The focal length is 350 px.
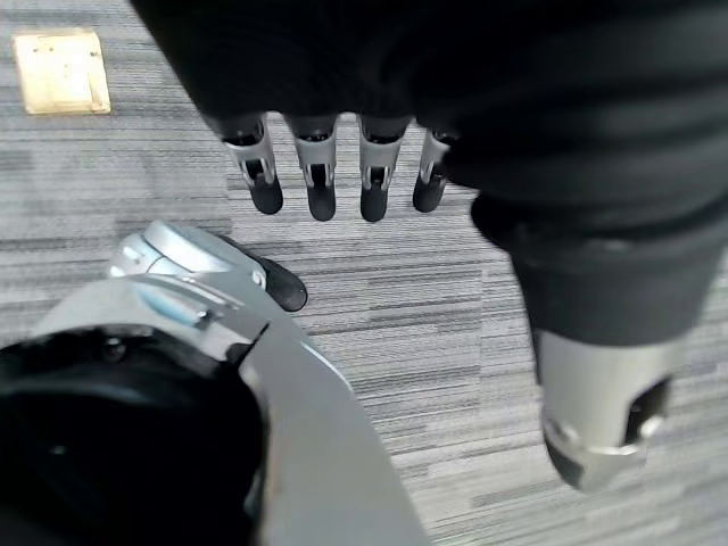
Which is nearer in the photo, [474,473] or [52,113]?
[52,113]

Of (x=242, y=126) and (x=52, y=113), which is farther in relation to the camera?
(x=52, y=113)

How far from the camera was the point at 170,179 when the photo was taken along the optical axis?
1.811 feet

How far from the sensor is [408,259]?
2.106ft

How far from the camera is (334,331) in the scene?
0.64 meters

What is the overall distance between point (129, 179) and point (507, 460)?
87.1 cm

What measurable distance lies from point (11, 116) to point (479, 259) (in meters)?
0.77

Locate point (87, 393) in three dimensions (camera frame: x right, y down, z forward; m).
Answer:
(-0.103, 0.036, 0.130)

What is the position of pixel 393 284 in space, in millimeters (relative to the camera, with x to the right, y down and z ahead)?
(39, -16, 645)

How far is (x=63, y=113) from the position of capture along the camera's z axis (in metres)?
0.52

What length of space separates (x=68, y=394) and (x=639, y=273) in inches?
6.74

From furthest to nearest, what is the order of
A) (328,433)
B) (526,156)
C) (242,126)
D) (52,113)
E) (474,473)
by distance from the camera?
(474,473) → (52,113) → (328,433) → (242,126) → (526,156)

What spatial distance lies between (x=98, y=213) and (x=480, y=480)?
0.86m

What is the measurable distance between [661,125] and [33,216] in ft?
2.42

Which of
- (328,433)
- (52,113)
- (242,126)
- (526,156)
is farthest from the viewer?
(52,113)

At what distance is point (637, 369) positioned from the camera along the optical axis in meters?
0.08

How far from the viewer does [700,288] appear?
66 mm

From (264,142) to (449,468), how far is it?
761 mm

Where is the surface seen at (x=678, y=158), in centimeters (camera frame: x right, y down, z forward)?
(4.4, -1.9, 5.1)

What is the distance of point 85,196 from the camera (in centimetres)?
53.9

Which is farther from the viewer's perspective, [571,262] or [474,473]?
[474,473]

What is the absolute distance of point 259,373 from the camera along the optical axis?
15.3cm

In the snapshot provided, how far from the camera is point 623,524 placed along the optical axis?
85.5 cm
